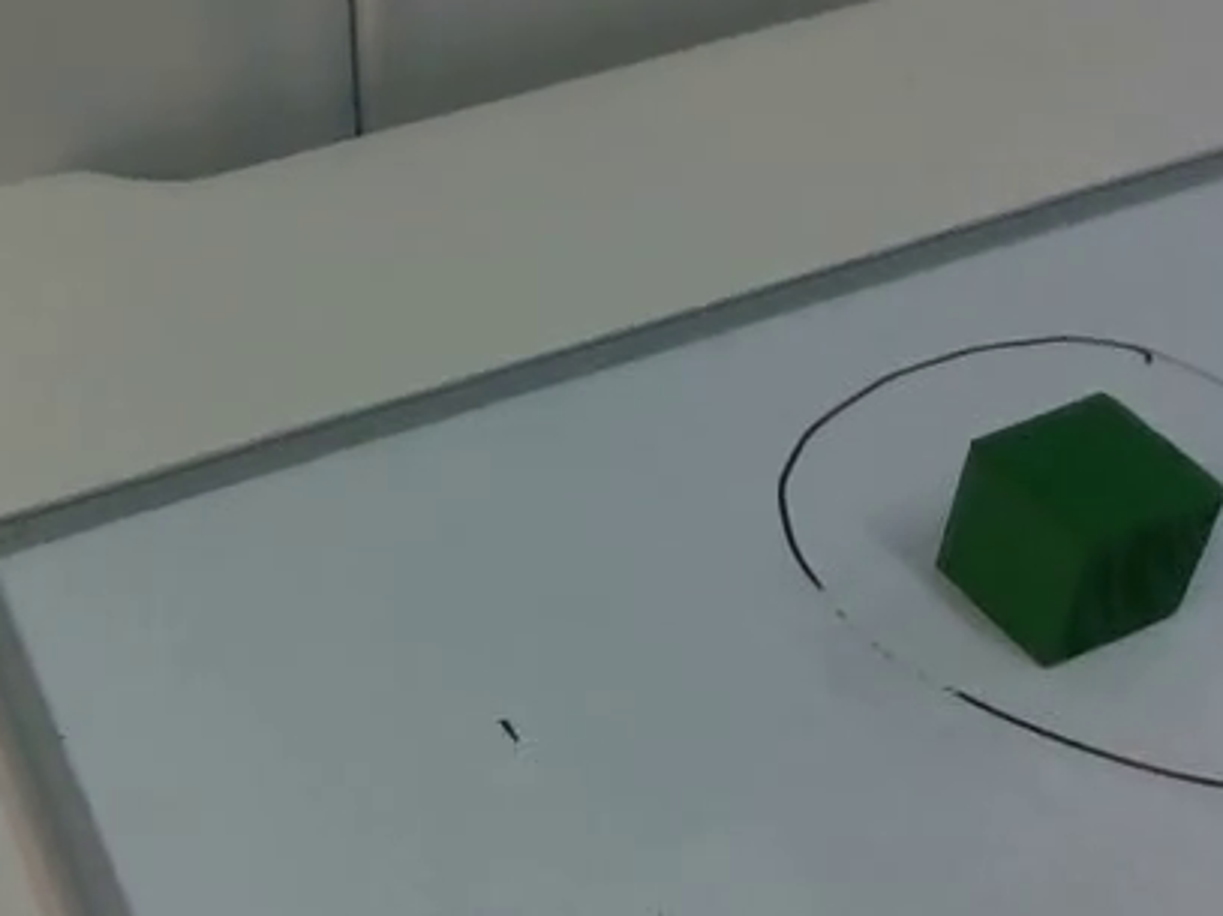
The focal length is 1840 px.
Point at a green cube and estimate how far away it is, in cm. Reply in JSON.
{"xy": [1083, 515], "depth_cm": 50.4}
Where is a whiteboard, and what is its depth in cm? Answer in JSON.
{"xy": [569, 881], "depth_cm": 48.8}
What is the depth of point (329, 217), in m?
0.71
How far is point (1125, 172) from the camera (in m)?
0.71
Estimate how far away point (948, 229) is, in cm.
68.4
